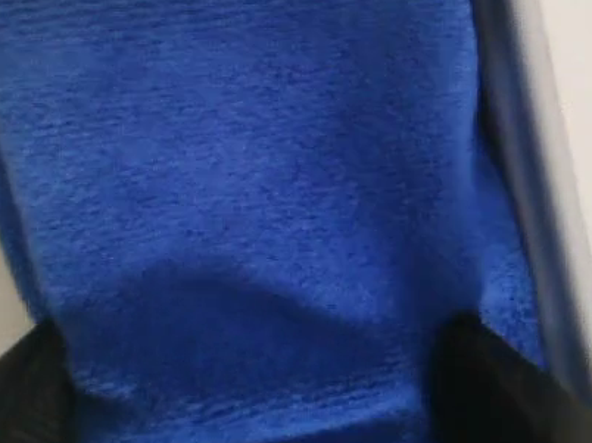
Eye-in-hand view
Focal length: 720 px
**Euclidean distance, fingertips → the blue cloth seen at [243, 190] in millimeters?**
34 mm from the fingertips.

